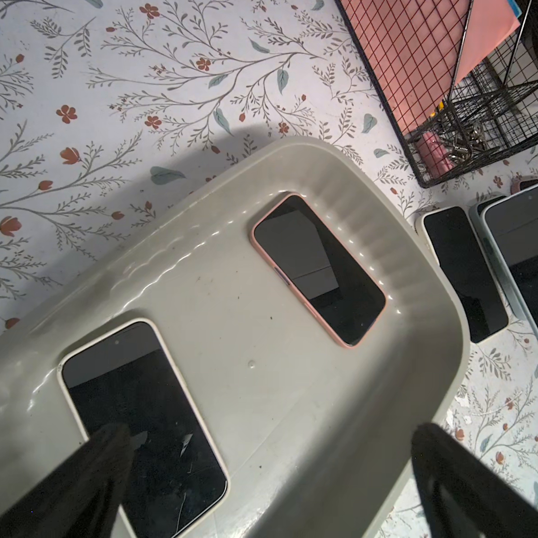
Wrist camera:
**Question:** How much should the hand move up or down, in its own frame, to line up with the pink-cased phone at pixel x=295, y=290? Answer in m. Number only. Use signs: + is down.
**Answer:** +0.061

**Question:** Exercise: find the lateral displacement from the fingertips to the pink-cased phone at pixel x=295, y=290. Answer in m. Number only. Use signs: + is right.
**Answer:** +0.028

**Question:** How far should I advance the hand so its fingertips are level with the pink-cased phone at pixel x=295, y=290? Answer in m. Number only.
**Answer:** 0.189

